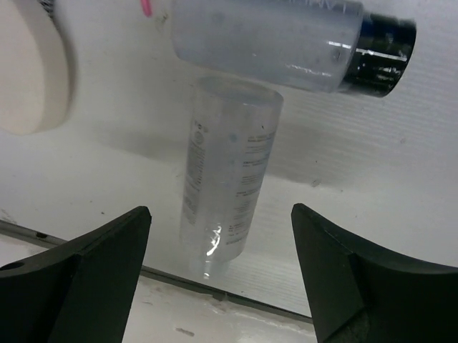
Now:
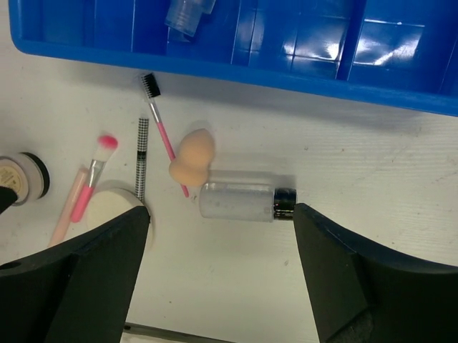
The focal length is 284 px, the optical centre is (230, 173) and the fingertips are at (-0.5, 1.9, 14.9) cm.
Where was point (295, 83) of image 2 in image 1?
out of view
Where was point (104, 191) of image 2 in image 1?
out of view
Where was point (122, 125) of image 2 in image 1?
out of view
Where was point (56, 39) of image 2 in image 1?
out of view
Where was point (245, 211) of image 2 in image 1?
[282, 49]
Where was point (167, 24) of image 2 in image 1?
out of view
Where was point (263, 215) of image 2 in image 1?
[325, 65]
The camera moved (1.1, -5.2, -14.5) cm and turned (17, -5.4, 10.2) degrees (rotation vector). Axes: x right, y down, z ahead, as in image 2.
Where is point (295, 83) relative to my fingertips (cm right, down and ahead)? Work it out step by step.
Same point in image 1: out of view, so can't triangulate
Depth ≈ 17.5 cm
Right of the camera = (x − centre x) × depth ÷ focal length = (295 − 230) × 17.5 ÷ 284 = 4.0 cm
Down from the camera = (y − centre y) × depth ÷ focal length = (83 − 173) × 17.5 ÷ 284 = -5.5 cm
From the fingertips = (right, down, depth) − fingertips = (4.0, -5.5, 17.5) − (-0.5, 1.9, 14.9) = (4.5, -7.4, 2.6) cm
Between the fingers? no
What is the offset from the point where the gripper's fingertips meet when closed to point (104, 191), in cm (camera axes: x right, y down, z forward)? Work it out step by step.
Same point in image 1: out of view, so can't triangulate
Depth ≈ 31.4 cm
Right of the camera ≈ -14.1 cm
Down from the camera ≈ 2.0 cm
From the fingertips = (right, down, depth) − fingertips = (-14.1, 2.0, 31.4) − (-0.5, 1.9, 14.9) = (-13.6, 0.1, 16.5) cm
Between the fingers? no
